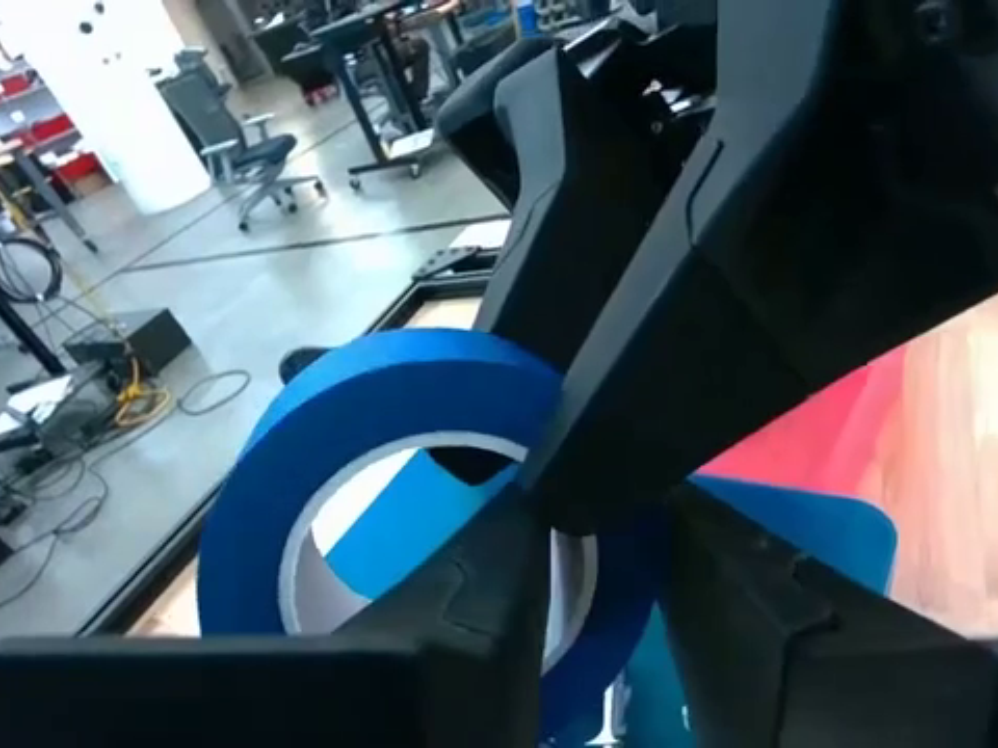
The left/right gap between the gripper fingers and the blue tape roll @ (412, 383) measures 2.7 cm left.
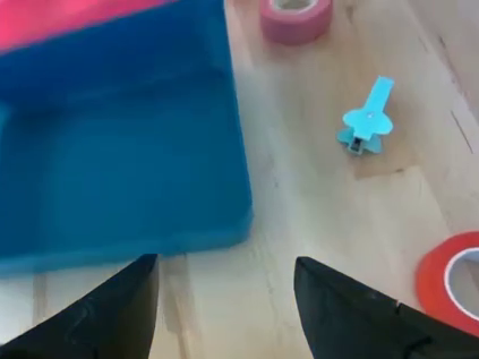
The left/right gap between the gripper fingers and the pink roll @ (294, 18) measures 7.2 cm right.
